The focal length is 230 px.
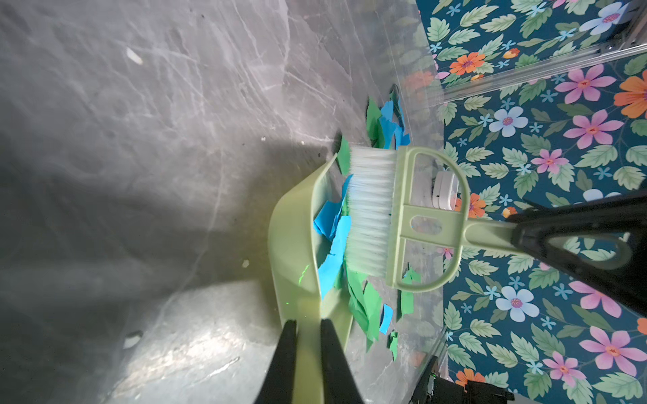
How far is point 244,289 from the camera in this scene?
0.133m

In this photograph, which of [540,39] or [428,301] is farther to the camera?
[540,39]

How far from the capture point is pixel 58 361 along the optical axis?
7.5 centimetres

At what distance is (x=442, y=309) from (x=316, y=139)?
0.711 m

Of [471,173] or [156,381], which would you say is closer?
[156,381]

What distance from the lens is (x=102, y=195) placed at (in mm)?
84

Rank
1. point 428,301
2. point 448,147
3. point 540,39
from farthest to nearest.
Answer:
point 448,147
point 540,39
point 428,301

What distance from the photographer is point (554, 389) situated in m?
0.573

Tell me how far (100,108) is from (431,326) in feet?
2.216

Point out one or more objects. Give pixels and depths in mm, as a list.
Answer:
- grey marble-patterned table (140, 139): 94 mm

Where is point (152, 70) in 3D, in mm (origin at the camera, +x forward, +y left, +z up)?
(97, 68, 54)

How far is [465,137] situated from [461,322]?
56.0cm

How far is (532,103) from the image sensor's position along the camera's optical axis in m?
0.662

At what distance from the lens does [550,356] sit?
0.585m

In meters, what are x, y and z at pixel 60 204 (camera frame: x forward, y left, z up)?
(0.076, 0.084, 0.000)

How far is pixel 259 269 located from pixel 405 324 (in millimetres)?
347

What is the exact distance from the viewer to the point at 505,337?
640mm

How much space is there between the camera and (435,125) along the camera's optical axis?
62.9 cm
